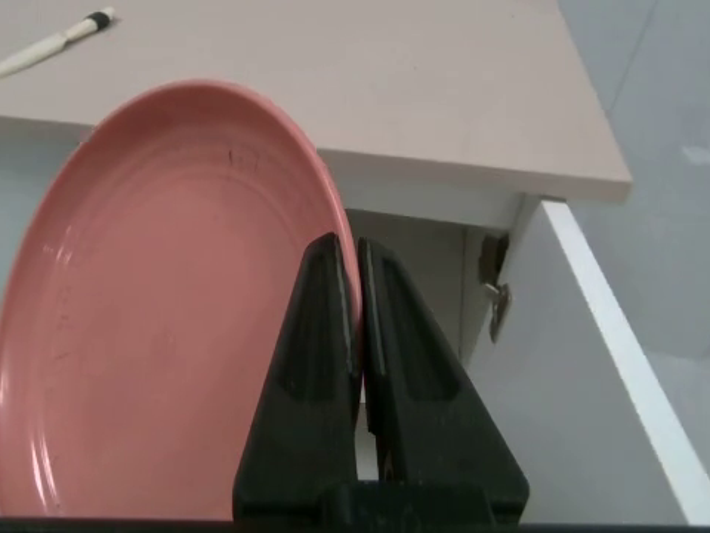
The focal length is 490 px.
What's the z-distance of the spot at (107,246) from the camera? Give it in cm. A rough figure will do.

Approx. 18 cm

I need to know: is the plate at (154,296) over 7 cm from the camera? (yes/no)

Yes

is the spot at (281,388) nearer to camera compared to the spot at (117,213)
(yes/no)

Yes

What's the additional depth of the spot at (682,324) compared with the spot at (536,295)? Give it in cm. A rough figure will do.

Approx. 80 cm

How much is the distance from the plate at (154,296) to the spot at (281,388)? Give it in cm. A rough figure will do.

Approx. 10 cm

